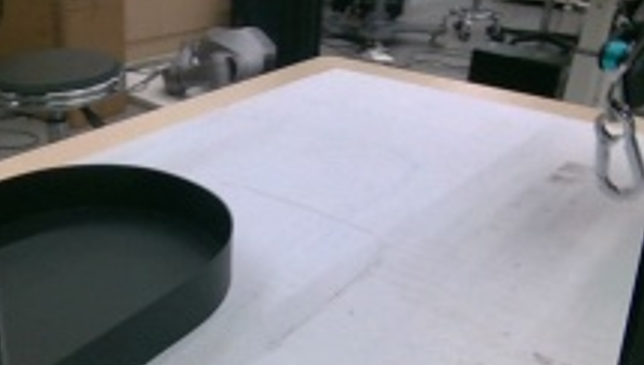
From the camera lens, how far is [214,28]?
350.5 centimetres

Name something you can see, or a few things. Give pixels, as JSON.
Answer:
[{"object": "small metal clip", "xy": [618, 148]}]

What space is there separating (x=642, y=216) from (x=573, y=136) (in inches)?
6.23

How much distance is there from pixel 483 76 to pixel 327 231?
204.0 cm

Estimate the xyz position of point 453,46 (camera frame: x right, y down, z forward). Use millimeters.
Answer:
(738, -777, 3862)

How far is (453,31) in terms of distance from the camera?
405.8cm

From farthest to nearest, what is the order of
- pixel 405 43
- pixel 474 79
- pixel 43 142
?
1. pixel 405 43
2. pixel 474 79
3. pixel 43 142

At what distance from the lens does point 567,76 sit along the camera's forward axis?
2214 millimetres

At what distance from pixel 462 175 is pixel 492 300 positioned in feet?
0.56

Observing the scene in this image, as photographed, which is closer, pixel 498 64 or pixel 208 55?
pixel 498 64

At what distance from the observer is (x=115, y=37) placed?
7.460 feet

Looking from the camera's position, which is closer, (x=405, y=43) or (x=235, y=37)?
(x=235, y=37)

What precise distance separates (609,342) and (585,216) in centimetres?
14.3

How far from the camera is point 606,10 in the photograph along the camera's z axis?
2.05m

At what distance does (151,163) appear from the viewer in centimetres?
47.5

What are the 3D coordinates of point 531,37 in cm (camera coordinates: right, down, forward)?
(115.5, -80.9, 382.4)

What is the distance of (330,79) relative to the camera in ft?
2.34

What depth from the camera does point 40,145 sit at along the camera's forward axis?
2.12 m
